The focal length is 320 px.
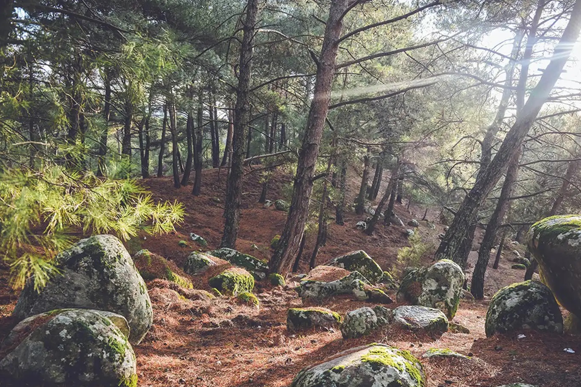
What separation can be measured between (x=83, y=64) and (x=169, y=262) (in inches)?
206

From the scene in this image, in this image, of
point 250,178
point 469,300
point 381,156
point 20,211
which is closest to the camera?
point 20,211

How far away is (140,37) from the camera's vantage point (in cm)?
376

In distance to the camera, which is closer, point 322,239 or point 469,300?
point 469,300

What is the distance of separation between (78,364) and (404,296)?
5.89 meters

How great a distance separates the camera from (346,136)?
14.5m

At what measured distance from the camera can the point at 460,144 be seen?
39.5 feet

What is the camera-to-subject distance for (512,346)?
416 centimetres

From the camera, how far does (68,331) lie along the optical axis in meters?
3.14

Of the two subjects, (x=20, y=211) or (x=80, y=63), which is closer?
(x=20, y=211)

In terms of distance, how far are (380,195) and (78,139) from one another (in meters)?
29.9

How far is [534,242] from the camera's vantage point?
487 cm

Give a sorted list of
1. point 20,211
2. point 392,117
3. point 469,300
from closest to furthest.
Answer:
1. point 20,211
2. point 469,300
3. point 392,117

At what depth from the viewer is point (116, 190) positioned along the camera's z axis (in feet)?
9.68

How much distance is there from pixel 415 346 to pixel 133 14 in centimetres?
1096

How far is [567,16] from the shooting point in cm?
783

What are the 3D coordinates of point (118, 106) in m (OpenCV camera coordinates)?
(-3.12, -1.58, 5.72)

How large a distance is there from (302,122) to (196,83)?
18.5 ft

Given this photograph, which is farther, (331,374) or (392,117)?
(392,117)

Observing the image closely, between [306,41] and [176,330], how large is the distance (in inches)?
344

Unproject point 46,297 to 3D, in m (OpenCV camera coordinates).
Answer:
(-3.04, 1.29, 3.93)

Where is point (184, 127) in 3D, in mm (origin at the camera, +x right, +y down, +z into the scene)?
(-10258, -6430, 30642)

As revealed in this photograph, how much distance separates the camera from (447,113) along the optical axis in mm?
10742
